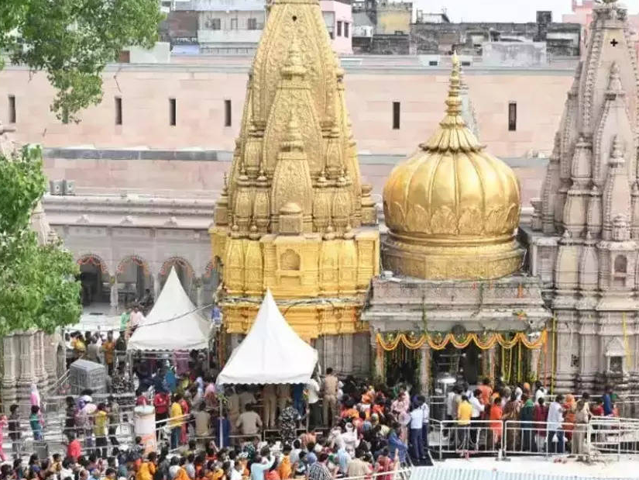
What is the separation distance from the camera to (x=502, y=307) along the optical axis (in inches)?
984

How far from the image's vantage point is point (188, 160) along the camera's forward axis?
136 ft

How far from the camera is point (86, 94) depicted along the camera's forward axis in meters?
33.1

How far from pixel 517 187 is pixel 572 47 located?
122 feet

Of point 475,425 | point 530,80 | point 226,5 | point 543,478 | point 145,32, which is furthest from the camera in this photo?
point 226,5

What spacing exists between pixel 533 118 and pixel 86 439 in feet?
75.2

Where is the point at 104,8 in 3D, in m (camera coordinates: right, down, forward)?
(-4.52, -4.86, 32.23)

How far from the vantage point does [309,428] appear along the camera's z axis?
24.3 m

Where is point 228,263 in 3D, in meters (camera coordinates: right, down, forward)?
(-1.52, 0.39, 25.55)

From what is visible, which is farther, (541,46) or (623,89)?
(541,46)

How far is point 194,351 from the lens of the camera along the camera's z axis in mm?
27355

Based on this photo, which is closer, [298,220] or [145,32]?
[298,220]

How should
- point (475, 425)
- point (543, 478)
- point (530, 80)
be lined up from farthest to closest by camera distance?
point (530, 80), point (475, 425), point (543, 478)

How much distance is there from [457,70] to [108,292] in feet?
50.1

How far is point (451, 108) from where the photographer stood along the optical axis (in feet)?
84.0

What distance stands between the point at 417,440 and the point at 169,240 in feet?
50.1

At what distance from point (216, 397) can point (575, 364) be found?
19.8 ft

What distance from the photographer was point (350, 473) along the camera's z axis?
66.0 ft

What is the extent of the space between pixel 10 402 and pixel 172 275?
4.00 metres

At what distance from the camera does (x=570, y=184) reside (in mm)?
25587

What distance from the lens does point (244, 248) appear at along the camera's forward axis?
25.4m

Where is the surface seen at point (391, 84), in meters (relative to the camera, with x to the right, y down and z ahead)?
(2.06, -4.42, 43.32)
